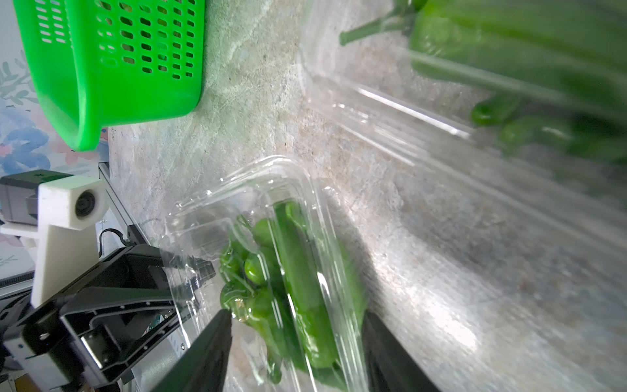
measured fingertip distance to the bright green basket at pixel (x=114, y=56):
19.1 cm
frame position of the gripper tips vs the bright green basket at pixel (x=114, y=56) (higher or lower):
lower
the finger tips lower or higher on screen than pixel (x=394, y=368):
higher
